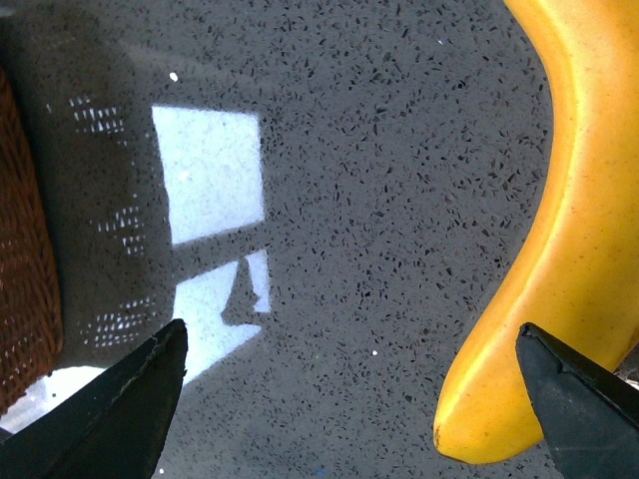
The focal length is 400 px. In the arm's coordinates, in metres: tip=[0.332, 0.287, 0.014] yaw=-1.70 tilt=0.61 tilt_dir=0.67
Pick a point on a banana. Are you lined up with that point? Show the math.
Banana: at (571, 283)
Where the gripper would land if it went straight down: (414, 284)
Error right in the image ≈ 0.051 m
Error up in the image ≈ 0.013 m
Image right, in the arm's axes = (cos(yaw), sin(yaw)) = (cos(-1.70), sin(-1.70)) = (-0.129, -0.992)
Image up, in the arm's axes = (-sin(yaw), cos(yaw)) = (0.992, -0.129)
Move = error right × image right + error up × image up = 0.051 × (-0.129, -0.992) + 0.013 × (0.992, -0.129) = (0.006, -0.052) m
Goal = tip + move = (0.332, 0.287) + (0.006, -0.052) = (0.338, 0.235) m
Distance to move = √(0.006² + (-0.052)²) = 0.052 m
Lined up (within 0.02 m)? 0.052 ≥ 0.02, so no
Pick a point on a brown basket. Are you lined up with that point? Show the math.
Brown basket: at (30, 293)
Where the gripper would land if it went straight down: (414, 284)
Error right in the image ≈ -0.222 m
Error up in the image ≈ -0.026 m
Image right, in the arm's axes = (cos(yaw), sin(yaw)) = (cos(-1.70), sin(-1.70)) = (-0.129, -0.992)
Image up, in the arm's axes = (-sin(yaw), cos(yaw)) = (0.992, -0.129)
Move = error right × image right + error up × image up = -0.222 × (-0.129, -0.992) + (-0.026) × (0.992, -0.129) = (0.003, 0.224) m
Goal = tip + move = (0.332, 0.287) + (0.003, 0.224) = (0.335, 0.511) m
Distance to move = √(0.003² + 0.224²) = 0.224 m
Lined up (within 0.02 m)? 0.224 ≥ 0.02, so no
